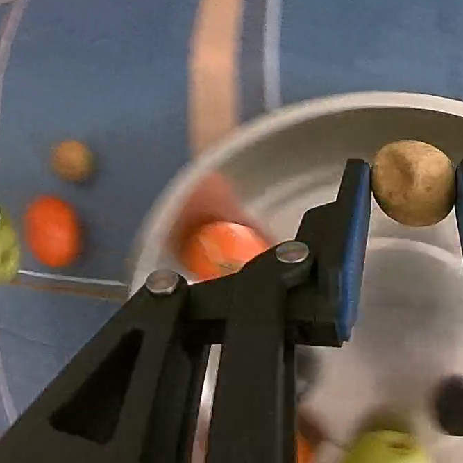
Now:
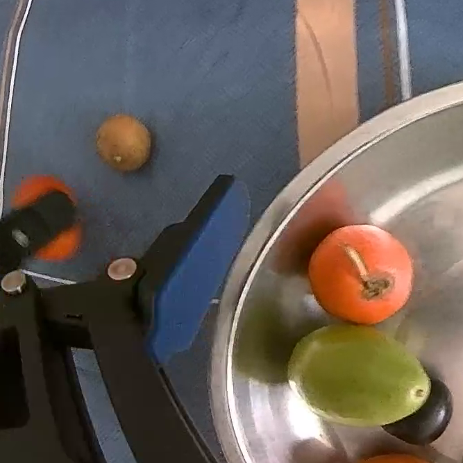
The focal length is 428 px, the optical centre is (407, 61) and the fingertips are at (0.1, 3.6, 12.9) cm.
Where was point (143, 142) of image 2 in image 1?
[88, 162]
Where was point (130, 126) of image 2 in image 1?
[78, 150]
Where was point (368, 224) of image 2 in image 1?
[239, 223]
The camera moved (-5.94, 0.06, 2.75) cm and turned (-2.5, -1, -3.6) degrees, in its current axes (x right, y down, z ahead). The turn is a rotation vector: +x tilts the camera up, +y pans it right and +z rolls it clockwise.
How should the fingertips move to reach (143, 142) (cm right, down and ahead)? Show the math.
Match in image 1: (88, 162)
Lens distortion: too large to triangulate
Estimated depth ≈ 15.1 cm
Right of the camera ≈ -11.0 cm
Down from the camera ≈ 3.4 cm
Offset = (right, down, depth) - fingertips = (-11.0, 3.4, 15.1) - (0.1, 3.6, 12.9) = (-11.1, -0.2, 2.2) cm
Would closing now pinch that exact spot? no
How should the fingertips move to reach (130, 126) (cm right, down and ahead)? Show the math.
Match in image 1: (78, 150)
Lens distortion: too large to triangulate
Estimated depth ≈ 14.9 cm
Right of the camera ≈ -11.5 cm
Down from the camera ≈ 2.7 cm
Offset = (right, down, depth) - fingertips = (-11.5, 2.7, 14.9) - (0.1, 3.6, 12.9) = (-11.6, -0.9, 2.0) cm
Would closing now pinch that exact spot? no
